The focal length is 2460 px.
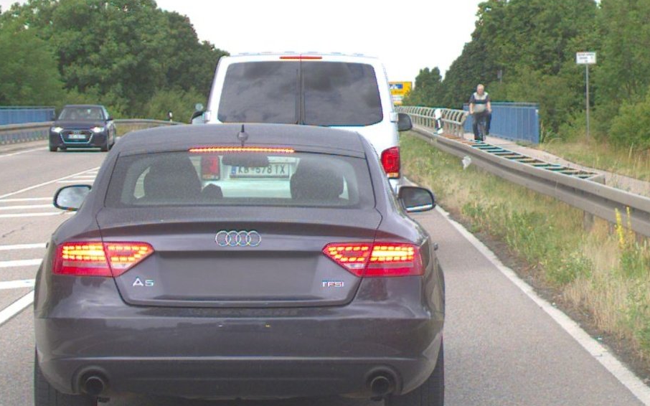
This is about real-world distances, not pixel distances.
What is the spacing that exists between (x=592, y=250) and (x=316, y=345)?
1141 centimetres

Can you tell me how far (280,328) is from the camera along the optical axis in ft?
33.2

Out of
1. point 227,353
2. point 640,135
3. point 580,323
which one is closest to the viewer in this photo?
point 227,353

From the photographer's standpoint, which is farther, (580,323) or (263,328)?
(580,323)

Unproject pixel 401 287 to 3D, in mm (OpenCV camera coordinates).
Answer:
(322, 351, 10341)

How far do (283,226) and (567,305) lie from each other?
27.7 feet

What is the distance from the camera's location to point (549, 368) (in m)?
14.1

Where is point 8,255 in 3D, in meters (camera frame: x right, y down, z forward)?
(-3.10, 0.51, 24.24)

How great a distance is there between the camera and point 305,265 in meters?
10.2

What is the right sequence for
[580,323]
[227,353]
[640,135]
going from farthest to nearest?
[640,135], [580,323], [227,353]

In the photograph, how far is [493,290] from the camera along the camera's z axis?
1981cm

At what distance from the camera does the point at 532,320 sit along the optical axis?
17180 millimetres

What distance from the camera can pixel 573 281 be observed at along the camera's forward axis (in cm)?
1975

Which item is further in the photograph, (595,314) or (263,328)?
(595,314)

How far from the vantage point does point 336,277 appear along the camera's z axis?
1022 cm

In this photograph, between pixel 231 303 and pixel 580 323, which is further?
pixel 580 323

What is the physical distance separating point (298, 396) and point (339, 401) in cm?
17

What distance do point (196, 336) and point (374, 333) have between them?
73 centimetres

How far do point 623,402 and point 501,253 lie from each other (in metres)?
12.2

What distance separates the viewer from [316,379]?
33.2 ft

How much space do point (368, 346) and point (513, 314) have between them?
762 cm

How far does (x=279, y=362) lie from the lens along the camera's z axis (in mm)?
10094

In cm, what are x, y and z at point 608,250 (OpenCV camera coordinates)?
(242, 41, 2092)
